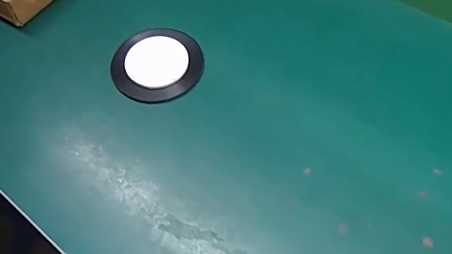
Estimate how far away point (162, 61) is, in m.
0.45
